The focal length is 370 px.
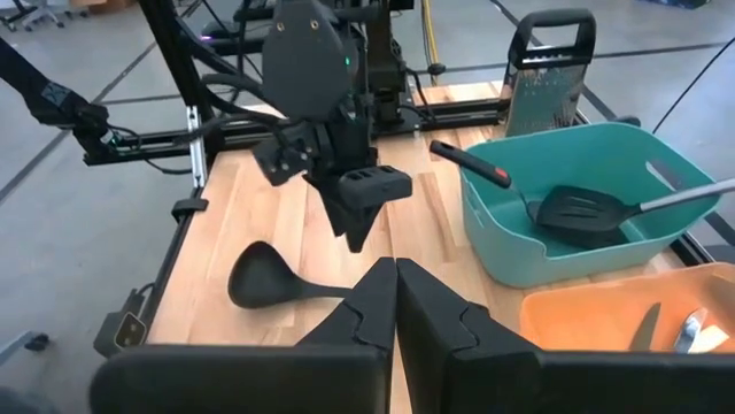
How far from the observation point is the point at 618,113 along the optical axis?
7.508 feet

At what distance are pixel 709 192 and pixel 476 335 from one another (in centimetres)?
51.5

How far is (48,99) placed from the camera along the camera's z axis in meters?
0.652

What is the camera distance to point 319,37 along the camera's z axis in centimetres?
25.2

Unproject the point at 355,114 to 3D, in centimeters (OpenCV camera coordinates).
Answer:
(-0.8, -8.6, 33.6)

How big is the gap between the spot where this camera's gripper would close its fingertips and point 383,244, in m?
0.457

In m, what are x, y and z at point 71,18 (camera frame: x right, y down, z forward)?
(-3.880, -2.527, 4.886)

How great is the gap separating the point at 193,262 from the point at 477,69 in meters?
2.859

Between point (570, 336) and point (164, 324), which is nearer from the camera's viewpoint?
point (570, 336)

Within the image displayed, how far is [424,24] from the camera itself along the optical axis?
131.6 centimetres

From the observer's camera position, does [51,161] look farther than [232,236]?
Yes

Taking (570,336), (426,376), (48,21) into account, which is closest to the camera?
(426,376)

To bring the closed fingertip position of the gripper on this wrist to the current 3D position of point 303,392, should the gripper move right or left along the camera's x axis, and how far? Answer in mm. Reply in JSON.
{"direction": "left", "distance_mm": 16}

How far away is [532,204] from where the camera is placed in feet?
1.812

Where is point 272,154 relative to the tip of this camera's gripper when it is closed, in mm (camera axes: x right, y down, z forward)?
(-89, -66, 210)

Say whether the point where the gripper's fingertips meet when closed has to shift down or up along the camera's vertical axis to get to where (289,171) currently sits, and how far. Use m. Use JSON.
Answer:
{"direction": "up", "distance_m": 0.051}

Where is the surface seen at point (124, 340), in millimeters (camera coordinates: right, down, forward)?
(-291, 159, 447)

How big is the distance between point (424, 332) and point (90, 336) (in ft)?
6.075

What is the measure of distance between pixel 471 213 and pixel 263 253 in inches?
11.23

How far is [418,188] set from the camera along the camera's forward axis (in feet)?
2.127

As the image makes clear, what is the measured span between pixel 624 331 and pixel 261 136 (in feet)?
2.290

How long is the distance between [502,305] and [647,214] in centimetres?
24.8

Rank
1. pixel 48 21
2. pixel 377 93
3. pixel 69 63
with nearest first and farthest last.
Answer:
1. pixel 377 93
2. pixel 69 63
3. pixel 48 21

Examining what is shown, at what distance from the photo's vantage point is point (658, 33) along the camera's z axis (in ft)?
10.005

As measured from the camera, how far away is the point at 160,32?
606 millimetres

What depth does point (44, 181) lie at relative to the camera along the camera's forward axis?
2281mm
